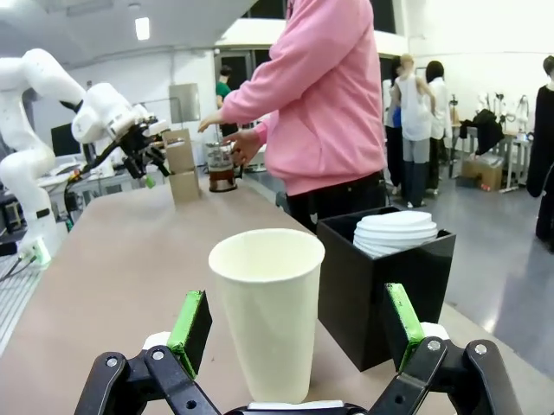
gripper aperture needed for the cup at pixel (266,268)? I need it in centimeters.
7.1 centimeters or so.
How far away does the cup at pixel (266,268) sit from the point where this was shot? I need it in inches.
Looks like 11.1 inches.
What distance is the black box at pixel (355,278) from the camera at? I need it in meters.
About 0.288 meters from the camera.
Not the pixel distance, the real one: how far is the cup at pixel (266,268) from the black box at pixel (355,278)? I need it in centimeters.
My estimate is 8.5 centimeters.
